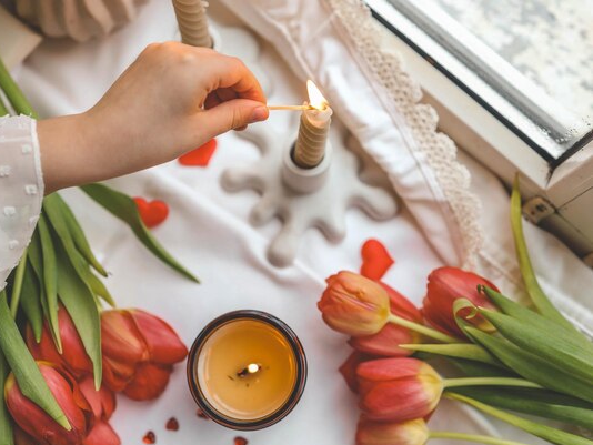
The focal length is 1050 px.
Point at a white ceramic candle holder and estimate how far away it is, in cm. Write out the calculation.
Location: (305, 190)
Endpoints: (225, 170), (396, 212)
Apparent span = sqrt((396 - 225)**2 + (212 - 170)**2) = 176 px
True span ~ 12.1 cm
Depth = focal length * true span / apparent span = 1050 * 12.1 / 176 = 72.2 cm
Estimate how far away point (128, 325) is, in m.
0.666
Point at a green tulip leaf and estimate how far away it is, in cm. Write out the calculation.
Location: (529, 265)
Endpoints: (513, 181), (569, 330)
Apparent span = sqrt((569 - 513)**2 + (330 - 181)**2) = 159 px
True span ~ 10.3 cm
Depth = focal length * true span / apparent span = 1050 * 10.3 / 159 = 68.0 cm
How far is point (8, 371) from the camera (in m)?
0.629
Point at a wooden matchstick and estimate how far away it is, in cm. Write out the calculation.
Location: (291, 107)
Endpoints: (268, 108), (314, 108)
Apparent span = 314 - 268 = 46 px
True span ~ 2.7 cm
Depth = focal length * true span / apparent span = 1050 * 2.7 / 46 = 61.6 cm
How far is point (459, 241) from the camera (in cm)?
71.9
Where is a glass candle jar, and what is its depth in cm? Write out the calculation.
Location: (247, 370)
Endpoints: (239, 428), (254, 311)
Apparent span = sqrt((254 - 239)**2 + (428 - 311)**2) = 118 px
True span ~ 7.7 cm
Depth = focal length * true span / apparent span = 1050 * 7.7 / 118 = 68.5 cm
